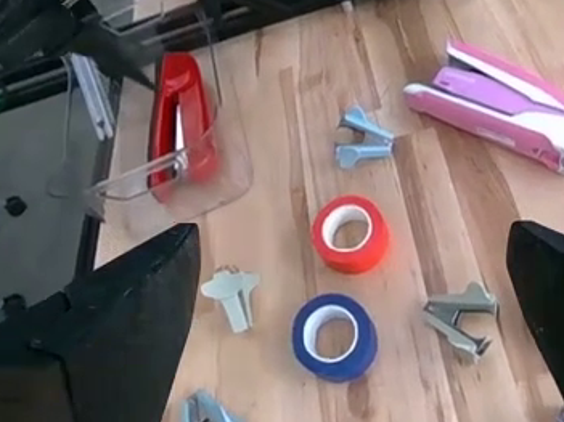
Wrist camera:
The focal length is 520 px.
Only counting the approach direction, the orange tape roll at pixel (355, 259) is forward of the fingertip plane by 269 mm.
To be aimed dead at the orange tape roll at pixel (355, 259), I should move in my camera view down.
